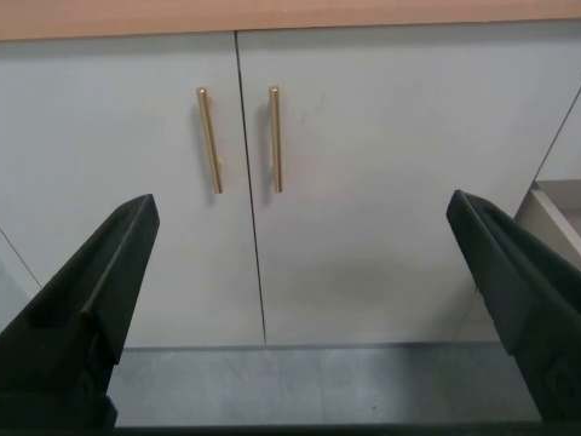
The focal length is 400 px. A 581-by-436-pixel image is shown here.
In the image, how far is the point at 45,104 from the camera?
43.5cm

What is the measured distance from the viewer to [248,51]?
1.331 ft

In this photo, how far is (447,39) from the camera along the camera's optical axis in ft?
1.345

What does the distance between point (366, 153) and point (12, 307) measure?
63.6 centimetres

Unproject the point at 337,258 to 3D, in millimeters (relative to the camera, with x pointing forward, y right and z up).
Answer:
(645, 73, -66)

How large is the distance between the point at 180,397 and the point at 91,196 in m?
0.522

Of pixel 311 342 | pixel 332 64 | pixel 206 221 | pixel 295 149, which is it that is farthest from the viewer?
pixel 311 342

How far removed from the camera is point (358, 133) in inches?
19.08

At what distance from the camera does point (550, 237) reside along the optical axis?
0.571 meters

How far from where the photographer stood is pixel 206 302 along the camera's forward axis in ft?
2.319

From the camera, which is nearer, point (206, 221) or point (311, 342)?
point (206, 221)

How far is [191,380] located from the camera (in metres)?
0.863

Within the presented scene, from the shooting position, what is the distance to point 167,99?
0.439 meters

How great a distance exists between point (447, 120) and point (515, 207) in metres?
0.205

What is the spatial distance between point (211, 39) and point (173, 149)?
0.482 ft

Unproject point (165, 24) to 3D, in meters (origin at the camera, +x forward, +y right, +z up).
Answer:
(0.377, -0.122, 0.187)

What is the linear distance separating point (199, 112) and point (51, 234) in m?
0.320

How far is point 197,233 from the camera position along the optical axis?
58.8cm

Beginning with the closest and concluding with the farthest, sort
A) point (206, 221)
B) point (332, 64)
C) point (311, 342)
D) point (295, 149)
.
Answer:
point (332, 64)
point (295, 149)
point (206, 221)
point (311, 342)

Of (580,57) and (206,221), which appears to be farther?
(206,221)

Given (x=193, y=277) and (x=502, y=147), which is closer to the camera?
(x=502, y=147)

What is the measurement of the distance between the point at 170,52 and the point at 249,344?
0.595 meters

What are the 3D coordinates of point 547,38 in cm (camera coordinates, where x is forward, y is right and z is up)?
(41.6, 26.5, 18.6)
